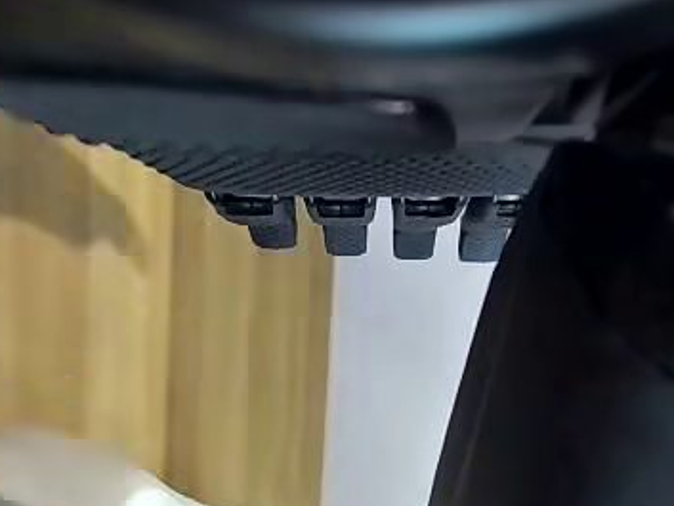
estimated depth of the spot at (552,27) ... 46 mm
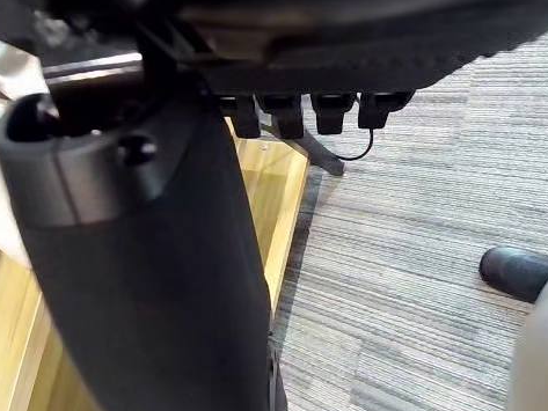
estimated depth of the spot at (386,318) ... 565 mm
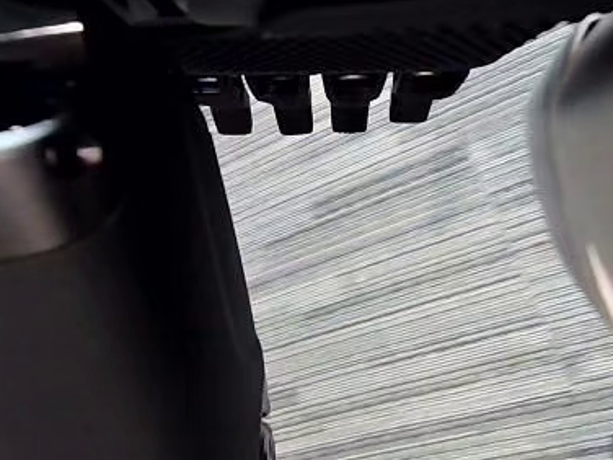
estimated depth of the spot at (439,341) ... 577 mm
